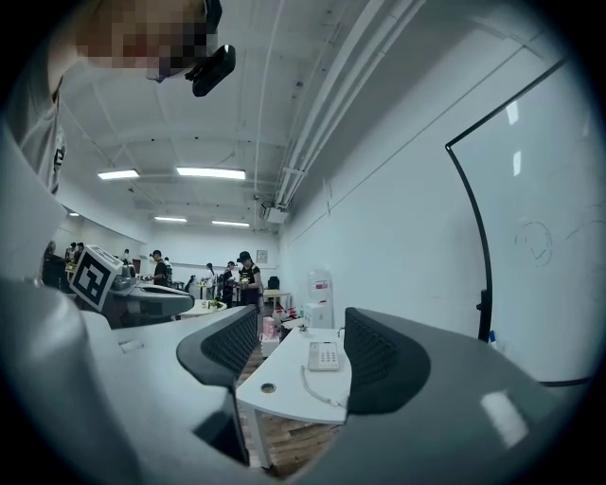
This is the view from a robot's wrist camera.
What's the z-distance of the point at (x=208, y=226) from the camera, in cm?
513.5 cm.
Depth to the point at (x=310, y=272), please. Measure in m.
1.913 m.
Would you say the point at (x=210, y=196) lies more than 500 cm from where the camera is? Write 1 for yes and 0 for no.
0
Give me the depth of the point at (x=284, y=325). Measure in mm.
1929 mm.
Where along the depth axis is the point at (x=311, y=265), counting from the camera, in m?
2.591 m.
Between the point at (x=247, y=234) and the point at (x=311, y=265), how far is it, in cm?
394.3 cm.
